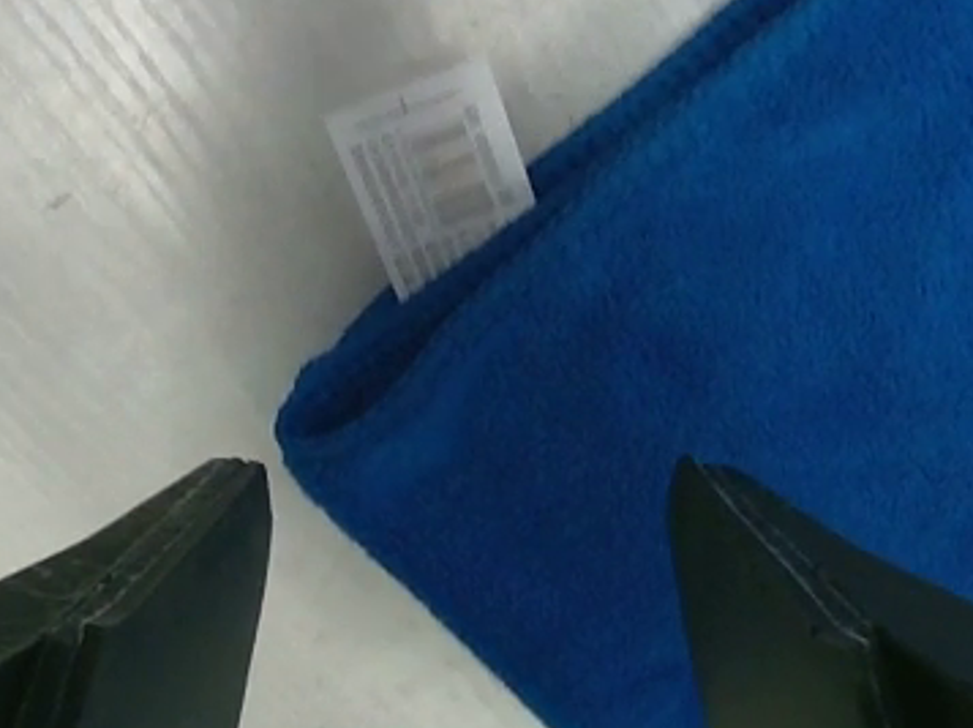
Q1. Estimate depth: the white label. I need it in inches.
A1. approx. 6.5 inches

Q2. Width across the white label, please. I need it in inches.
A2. approx. 1.0 inches

